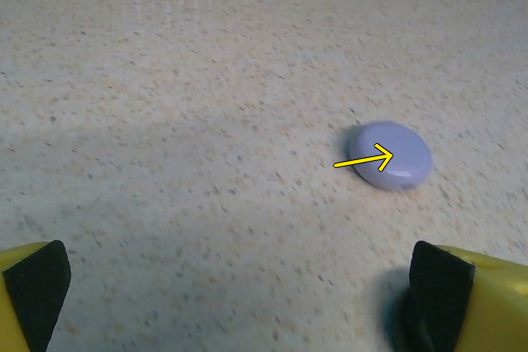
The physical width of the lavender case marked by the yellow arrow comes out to 4.9 cm.
